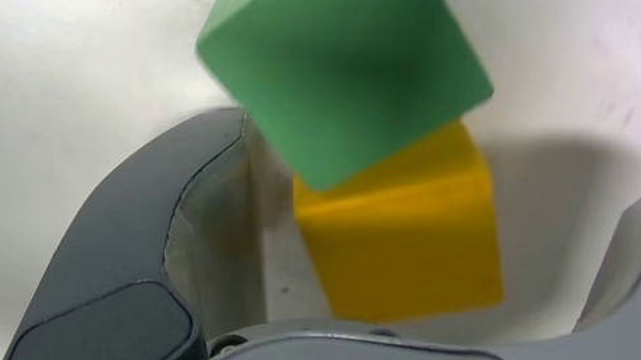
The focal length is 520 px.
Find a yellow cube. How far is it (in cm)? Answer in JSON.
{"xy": [400, 230], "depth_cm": 11.0}
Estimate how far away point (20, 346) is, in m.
0.069
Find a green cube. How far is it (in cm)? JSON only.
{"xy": [339, 29], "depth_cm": 8.7}
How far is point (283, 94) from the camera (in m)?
0.094
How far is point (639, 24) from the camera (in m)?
0.121
